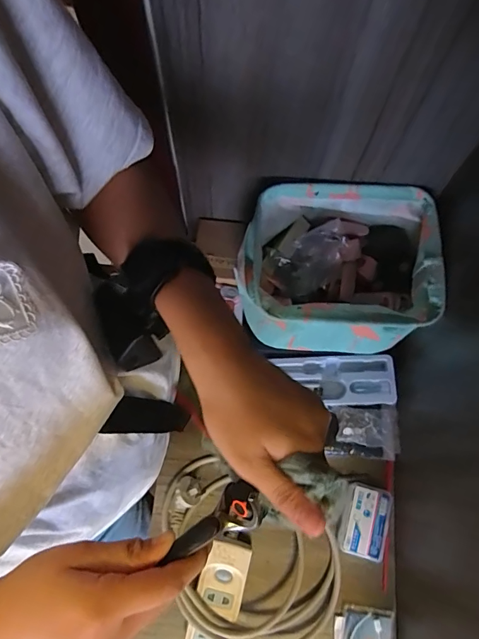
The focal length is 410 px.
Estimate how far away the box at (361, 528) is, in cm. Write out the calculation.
Endpoints: (374, 488), (357, 557)
Actual size: about 8.6 cm
Size in the image = sqrt((374 - 357)^2 + (557 - 488)^2) = 71 px
Distance from the camera = focal length * actual size / size in the image = 410 * 8.6 / 71 = 49.7 cm
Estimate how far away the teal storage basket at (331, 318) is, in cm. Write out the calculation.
Endpoints: (236, 268), (444, 268)
Actual size: about 24.4 cm
Size in the image = 444 - 236 = 208 px
Distance from the camera = focal length * actual size / size in the image = 410 * 24.4 / 208 = 48.1 cm
